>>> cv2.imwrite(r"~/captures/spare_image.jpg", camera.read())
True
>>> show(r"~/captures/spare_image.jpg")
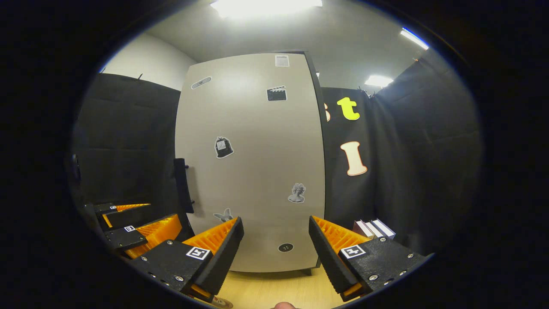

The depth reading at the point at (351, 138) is 108.8 cm.
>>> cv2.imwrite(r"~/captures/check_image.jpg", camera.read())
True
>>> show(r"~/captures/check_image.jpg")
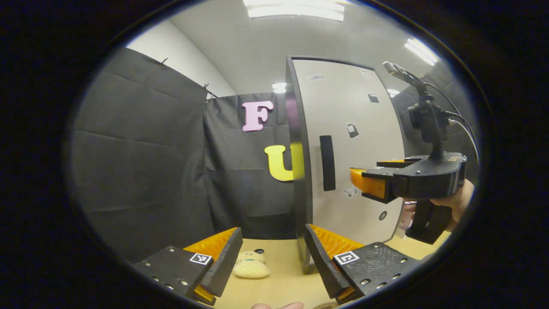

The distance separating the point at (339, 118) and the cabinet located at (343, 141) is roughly 7.0 cm.
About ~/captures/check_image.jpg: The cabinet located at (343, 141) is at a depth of 31.1 cm.
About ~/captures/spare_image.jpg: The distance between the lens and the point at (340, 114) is 115.1 cm.
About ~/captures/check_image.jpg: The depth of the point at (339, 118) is 31.5 cm.
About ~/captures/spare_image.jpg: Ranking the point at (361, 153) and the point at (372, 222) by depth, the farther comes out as the point at (361, 153).
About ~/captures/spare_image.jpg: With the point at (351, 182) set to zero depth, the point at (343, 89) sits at 19.0 cm.
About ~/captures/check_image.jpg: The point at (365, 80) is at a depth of 32.1 cm.
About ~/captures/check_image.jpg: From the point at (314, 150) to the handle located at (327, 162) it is 4.5 cm.
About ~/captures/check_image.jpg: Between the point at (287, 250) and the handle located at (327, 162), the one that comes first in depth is the handle located at (327, 162).
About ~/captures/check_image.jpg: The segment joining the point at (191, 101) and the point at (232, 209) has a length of 95.3 cm.
